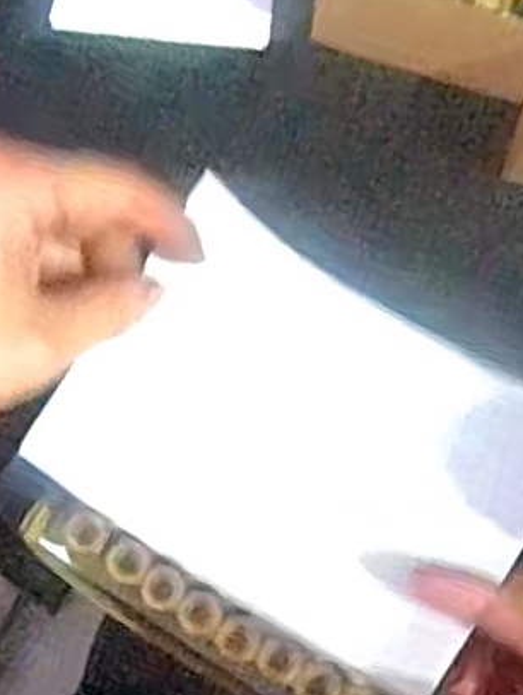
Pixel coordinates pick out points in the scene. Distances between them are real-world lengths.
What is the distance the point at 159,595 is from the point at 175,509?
7.5 centimetres

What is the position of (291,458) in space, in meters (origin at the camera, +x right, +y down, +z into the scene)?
(0.010, 0.037, 0.331)

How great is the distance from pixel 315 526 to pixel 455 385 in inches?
2.59

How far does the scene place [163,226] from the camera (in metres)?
0.31

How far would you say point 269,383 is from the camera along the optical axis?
335mm

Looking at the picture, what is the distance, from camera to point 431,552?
32.0 centimetres

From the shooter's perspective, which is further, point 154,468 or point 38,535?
point 38,535

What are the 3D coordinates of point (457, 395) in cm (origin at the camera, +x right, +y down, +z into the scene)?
(6.4, 1.6, 33.6)

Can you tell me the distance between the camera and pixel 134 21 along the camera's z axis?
51.9 cm

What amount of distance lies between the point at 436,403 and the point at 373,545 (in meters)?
0.05

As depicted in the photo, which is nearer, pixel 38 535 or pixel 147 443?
pixel 147 443

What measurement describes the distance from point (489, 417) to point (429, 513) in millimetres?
37

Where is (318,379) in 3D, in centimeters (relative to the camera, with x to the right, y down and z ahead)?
(1.9, 1.1, 33.7)

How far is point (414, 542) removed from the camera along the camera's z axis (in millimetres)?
322

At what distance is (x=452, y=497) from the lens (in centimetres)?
32.5

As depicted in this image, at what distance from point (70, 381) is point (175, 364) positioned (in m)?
0.04

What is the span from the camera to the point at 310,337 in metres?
0.34

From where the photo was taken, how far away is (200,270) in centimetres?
33.2

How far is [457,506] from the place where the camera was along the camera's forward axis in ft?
1.06

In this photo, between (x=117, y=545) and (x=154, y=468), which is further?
(x=117, y=545)

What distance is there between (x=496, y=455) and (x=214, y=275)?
0.352 ft
